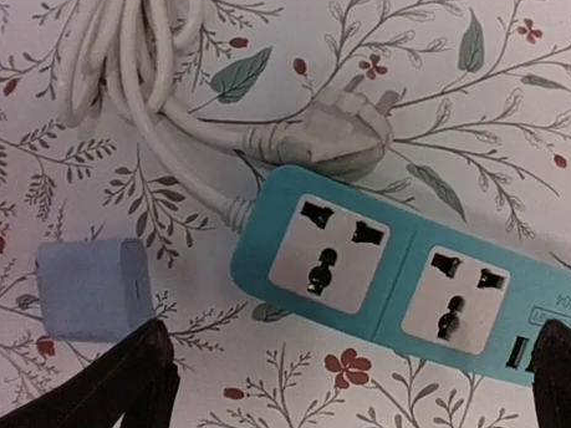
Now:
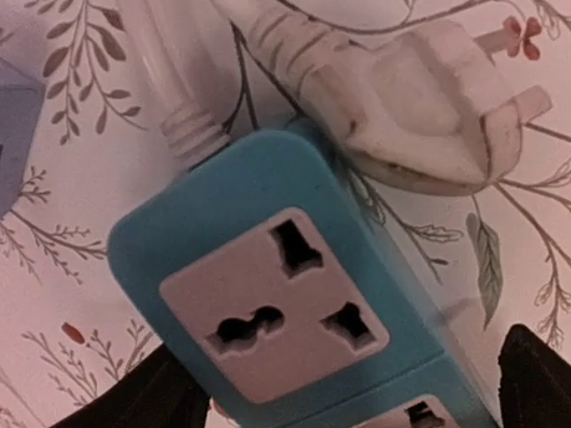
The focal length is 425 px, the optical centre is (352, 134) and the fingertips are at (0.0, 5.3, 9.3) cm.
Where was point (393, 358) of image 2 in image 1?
[400, 238]
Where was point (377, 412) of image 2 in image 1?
[418, 276]
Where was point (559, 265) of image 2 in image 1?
[478, 161]
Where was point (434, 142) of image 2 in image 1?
[347, 139]
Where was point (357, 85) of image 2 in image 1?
[301, 136]
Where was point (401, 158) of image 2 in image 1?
[337, 153]
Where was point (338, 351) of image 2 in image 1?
[371, 251]
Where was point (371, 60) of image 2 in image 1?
[302, 124]
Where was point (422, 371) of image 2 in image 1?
[419, 236]
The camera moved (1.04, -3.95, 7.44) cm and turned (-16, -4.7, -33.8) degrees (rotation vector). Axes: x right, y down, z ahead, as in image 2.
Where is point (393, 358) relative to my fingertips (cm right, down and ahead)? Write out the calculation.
Match in image 1: (400, 238)
Lens distortion: too large to triangulate
Estimated depth ≈ 7.5 cm
Right of the camera ≈ 0.8 cm
Down from the camera ≈ 4.4 cm
Offset = (right, down, depth) - fingertips = (0.8, 4.4, 7.5) - (0.0, 5.3, 9.3) = (0.8, -0.9, -1.8) cm
Would the fingertips close on that exact spot? maybe
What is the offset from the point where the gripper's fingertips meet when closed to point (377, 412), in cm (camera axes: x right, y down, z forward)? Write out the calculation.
Match in image 1: (418, 276)
Lens distortion: too large to triangulate
Estimated depth ≈ 7.6 cm
Right of the camera ≈ 0.5 cm
Down from the camera ≈ 5.9 cm
Offset = (right, down, depth) - fingertips = (0.5, 5.9, 7.6) - (0.0, 5.3, 9.3) = (0.5, 0.6, -1.7) cm
Would the fingertips close on that exact spot? yes
